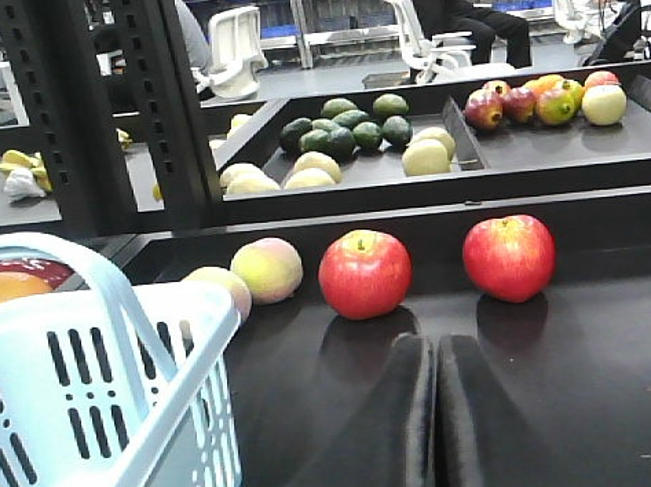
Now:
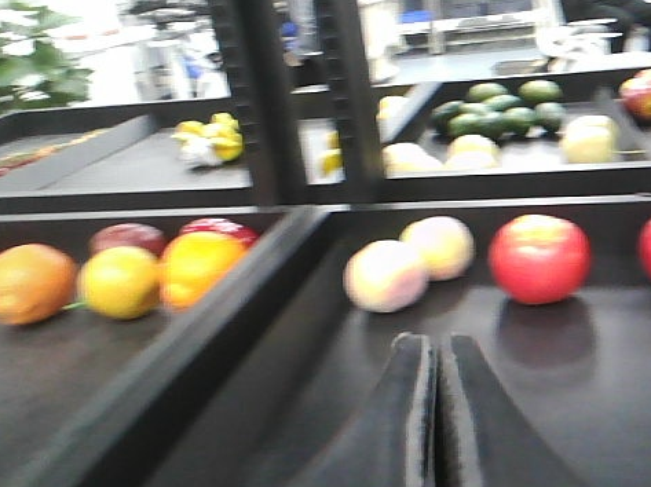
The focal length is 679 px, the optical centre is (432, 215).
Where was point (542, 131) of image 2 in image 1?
[388, 145]
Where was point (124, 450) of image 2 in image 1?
out of view
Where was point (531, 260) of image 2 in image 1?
[356, 276]
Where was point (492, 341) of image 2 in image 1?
[318, 361]
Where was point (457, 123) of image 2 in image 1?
[304, 140]
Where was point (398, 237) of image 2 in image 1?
[228, 261]
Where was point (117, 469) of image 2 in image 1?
out of view
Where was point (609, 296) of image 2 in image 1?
[436, 304]
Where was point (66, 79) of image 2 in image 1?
out of view
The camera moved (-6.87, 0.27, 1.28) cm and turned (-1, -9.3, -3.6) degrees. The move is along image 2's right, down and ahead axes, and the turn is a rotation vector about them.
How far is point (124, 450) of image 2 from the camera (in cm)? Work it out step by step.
Match in image 1: out of view, so can't triangulate
Depth by eye ≈ 47.4 cm
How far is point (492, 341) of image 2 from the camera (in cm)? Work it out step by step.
Match in image 1: (318, 361)
Lens distortion: small
With the camera's turn undone = (318, 361) rotated by (1, 9.3, 3.6) degrees = (421, 343)
Disparity in x = 421 − 492 = -71 px
Pixels from centre = 421 − 432 = -11 px
Depth = (focal length × move right − pixels from centre × move ahead) / disparity = (679 × (-6.87) − (-11) × 1.28) / (-71) = (-4664.73 − (-14.08)) / (-71) = -4650.65 / (-71) = 65.5 cm
